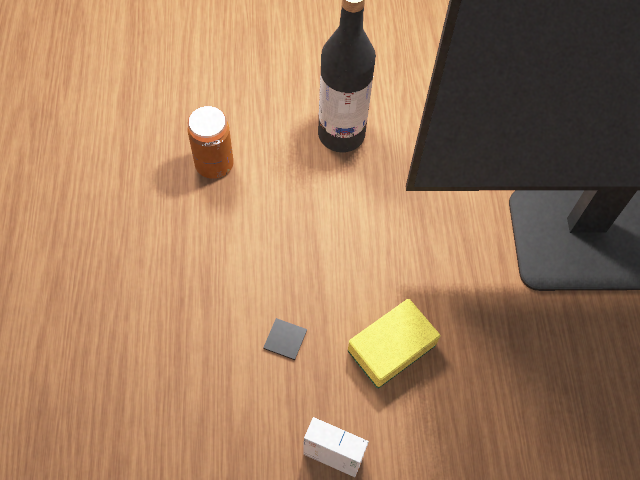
| the sponge located at (393, 343) range from camera | 1056 millimeters |
| the spot at (373, 138) range from camera | 1257 millimeters |
| the tile located at (285, 339) range from camera | 1092 millimeters |
| the spot at (347, 463) range from camera | 963 millimeters |
| the bottle located at (346, 81) range from camera | 1087 millimeters |
| the spot at (565, 198) range from camera | 1203 millimeters |
| the spot at (363, 349) camera distance | 1051 millimeters |
| spatial distance the tile located at (285, 339) to the bottle located at (346, 81) | 366 millimeters |
